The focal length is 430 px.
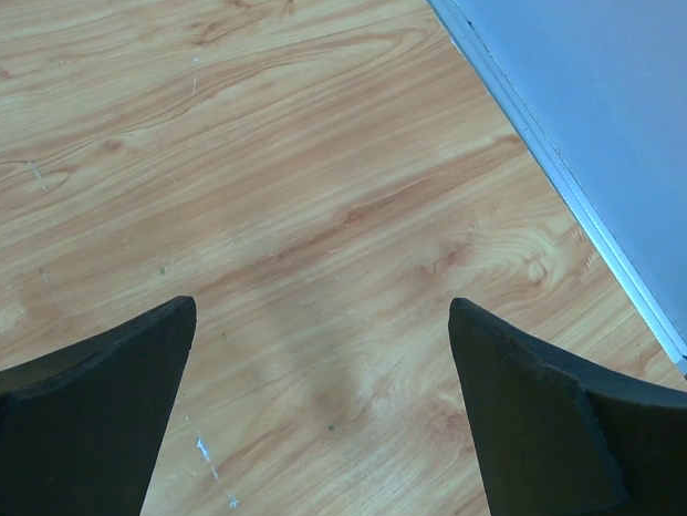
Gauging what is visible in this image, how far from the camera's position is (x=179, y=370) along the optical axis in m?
0.14

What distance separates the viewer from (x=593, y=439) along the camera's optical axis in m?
0.07

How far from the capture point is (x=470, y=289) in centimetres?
28.5

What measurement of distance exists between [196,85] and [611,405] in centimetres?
29.8

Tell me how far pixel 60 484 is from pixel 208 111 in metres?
0.25

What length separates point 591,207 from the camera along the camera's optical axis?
0.35 m

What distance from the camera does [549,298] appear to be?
0.960ft

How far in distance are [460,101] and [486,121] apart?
0.02 meters

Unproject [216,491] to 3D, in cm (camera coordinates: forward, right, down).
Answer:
(23.0, -6.8, 12.5)

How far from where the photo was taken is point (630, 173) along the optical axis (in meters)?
0.33

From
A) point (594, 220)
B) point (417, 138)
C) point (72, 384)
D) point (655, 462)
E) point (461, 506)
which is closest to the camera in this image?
point (655, 462)

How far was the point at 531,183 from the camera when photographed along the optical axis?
0.31 metres

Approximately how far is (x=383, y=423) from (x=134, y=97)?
10.23 inches

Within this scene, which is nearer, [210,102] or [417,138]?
[210,102]

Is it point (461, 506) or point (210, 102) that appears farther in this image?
point (210, 102)

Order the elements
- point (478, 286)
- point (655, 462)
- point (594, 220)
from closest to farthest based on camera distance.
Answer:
point (655, 462) < point (478, 286) < point (594, 220)

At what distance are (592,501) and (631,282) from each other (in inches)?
12.79

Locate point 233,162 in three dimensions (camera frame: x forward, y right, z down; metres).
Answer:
(0.279, -0.071, -0.062)

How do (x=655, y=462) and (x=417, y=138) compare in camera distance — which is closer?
(x=655, y=462)

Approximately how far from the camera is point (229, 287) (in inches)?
10.18

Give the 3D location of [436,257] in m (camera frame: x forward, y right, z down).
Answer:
(0.286, 0.061, 0.000)

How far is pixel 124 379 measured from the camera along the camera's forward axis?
0.10 m

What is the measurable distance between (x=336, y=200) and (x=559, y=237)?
0.16 m
